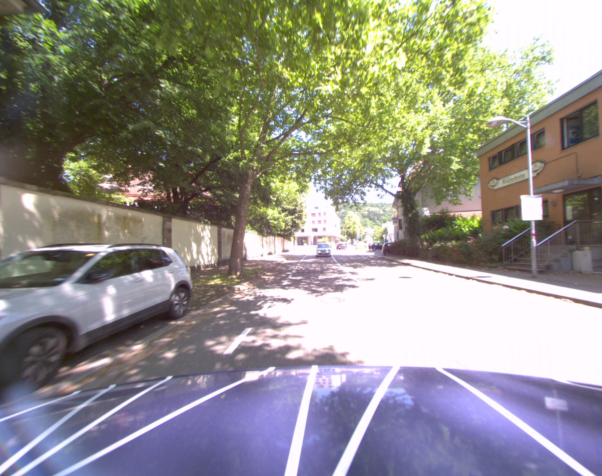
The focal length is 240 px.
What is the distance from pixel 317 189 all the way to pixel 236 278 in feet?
26.1

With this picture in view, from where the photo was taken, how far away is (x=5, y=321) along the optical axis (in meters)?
2.57

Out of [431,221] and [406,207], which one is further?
[431,221]

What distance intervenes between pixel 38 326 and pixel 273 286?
23.5 ft

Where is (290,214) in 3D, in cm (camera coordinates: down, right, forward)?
(-361, -152, 3726)

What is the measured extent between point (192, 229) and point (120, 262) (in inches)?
379

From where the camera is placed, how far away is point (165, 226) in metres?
11.1

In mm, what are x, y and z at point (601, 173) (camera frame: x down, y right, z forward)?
(-2457, 11516, 8614)

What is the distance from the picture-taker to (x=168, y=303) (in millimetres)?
4875

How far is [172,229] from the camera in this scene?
1169 centimetres

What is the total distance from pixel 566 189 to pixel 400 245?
44.1 feet

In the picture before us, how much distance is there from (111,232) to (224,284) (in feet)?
13.2

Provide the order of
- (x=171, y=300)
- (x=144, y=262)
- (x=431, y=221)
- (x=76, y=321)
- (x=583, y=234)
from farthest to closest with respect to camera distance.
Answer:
(x=431, y=221)
(x=583, y=234)
(x=171, y=300)
(x=144, y=262)
(x=76, y=321)

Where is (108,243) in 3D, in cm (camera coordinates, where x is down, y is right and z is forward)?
(21, -626, 833)

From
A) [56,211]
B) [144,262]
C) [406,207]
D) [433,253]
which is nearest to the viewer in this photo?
[144,262]

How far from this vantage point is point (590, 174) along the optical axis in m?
8.99

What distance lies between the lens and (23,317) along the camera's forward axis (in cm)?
271

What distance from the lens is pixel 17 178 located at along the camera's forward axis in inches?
345

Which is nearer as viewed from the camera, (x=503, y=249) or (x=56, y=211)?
(x=56, y=211)

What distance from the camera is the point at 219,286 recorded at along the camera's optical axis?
30.6ft

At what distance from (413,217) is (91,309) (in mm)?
21134

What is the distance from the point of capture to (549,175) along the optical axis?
1071cm
